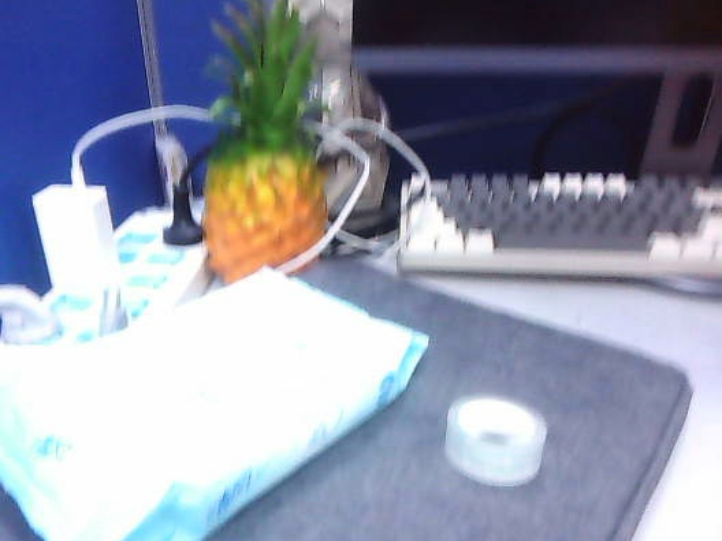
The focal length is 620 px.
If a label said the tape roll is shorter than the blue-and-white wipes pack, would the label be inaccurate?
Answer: No.
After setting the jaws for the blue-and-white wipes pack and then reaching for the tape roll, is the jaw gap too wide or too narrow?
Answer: Too wide.
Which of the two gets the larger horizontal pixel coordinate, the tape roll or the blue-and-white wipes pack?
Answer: The tape roll.
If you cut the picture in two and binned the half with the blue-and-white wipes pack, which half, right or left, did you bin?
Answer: Left.
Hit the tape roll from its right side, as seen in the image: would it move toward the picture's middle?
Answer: Yes.
